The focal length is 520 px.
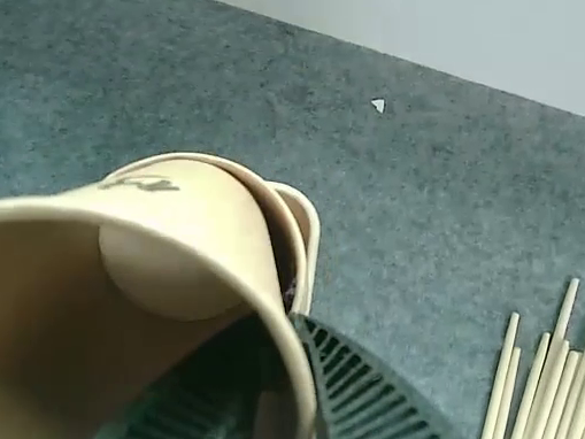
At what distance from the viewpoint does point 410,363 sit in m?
0.303

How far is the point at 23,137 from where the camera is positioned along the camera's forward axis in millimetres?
366

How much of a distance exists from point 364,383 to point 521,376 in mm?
242

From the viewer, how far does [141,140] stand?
363 millimetres

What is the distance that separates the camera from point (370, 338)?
310 mm

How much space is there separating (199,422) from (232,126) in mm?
295

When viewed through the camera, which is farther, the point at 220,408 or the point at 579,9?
the point at 579,9

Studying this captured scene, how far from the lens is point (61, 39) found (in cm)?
40.0

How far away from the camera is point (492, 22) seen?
343mm

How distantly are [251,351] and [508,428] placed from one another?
23.6 cm

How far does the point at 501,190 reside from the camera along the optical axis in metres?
0.348

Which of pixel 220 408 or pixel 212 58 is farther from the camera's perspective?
pixel 212 58

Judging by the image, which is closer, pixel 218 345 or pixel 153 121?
pixel 218 345

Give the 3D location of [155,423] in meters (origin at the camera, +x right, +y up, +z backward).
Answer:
(-0.022, -0.034, -0.087)

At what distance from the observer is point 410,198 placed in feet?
1.137

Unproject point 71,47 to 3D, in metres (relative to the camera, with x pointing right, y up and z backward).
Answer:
(-0.164, 0.128, -0.397)

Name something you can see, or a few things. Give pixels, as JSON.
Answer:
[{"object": "paper cup", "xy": [170, 241]}]

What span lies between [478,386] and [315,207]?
147mm
